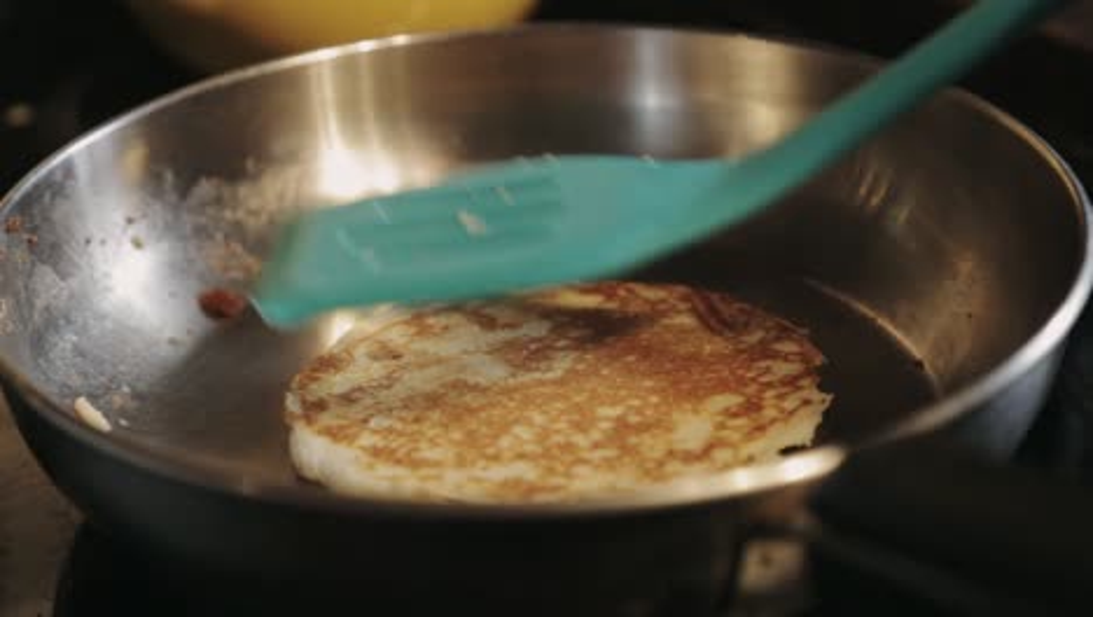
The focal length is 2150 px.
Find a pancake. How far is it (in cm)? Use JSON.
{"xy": [552, 396], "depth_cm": 52.6}
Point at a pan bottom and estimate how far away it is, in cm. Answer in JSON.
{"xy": [265, 368], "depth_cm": 56.3}
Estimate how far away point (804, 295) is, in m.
0.580
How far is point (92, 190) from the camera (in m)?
0.572
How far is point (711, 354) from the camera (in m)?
0.546
